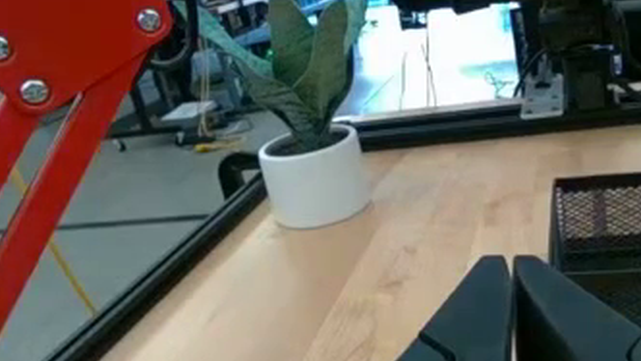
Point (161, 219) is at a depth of 3.214 m.
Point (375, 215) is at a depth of 0.599 m.
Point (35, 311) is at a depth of 2.627 m.
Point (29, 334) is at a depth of 2.444 m.
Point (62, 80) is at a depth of 0.188 m.
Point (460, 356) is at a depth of 0.068 m.
